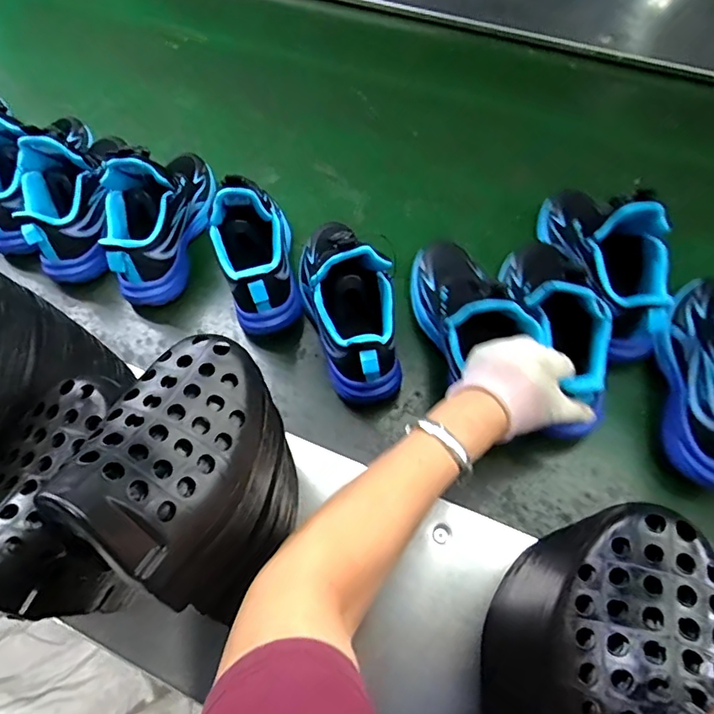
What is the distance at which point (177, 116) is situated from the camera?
0.877 m

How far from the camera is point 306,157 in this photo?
735 mm

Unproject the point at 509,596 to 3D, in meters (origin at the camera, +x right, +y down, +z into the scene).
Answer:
(0.127, 0.199, 0.429)

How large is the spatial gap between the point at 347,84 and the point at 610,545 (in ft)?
2.623

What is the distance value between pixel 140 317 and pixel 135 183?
159 millimetres

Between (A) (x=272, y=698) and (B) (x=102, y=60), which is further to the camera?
(B) (x=102, y=60)

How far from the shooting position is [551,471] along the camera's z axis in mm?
533

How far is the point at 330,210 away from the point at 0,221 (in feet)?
1.368

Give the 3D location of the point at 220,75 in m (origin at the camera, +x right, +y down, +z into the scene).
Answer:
(-0.237, -0.489, 0.894)

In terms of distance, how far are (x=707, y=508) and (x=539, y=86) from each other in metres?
0.850

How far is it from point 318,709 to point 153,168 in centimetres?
56.5

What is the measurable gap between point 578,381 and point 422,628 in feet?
0.841

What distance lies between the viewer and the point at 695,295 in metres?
0.568

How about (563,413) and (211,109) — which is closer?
(563,413)

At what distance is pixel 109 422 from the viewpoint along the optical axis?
0.994 ft

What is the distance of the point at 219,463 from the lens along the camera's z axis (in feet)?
1.035

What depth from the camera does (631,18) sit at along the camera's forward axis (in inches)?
41.17

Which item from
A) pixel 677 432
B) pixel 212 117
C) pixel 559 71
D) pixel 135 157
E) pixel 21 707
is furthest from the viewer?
pixel 559 71

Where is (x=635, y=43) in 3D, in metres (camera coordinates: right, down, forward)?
(0.590, -0.665, 1.093)

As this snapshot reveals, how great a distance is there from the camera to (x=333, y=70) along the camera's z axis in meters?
0.872

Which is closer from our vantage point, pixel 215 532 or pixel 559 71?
pixel 215 532

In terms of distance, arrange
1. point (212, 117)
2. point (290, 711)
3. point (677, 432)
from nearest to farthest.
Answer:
1. point (290, 711)
2. point (677, 432)
3. point (212, 117)

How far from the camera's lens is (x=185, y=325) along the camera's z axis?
63.5 centimetres
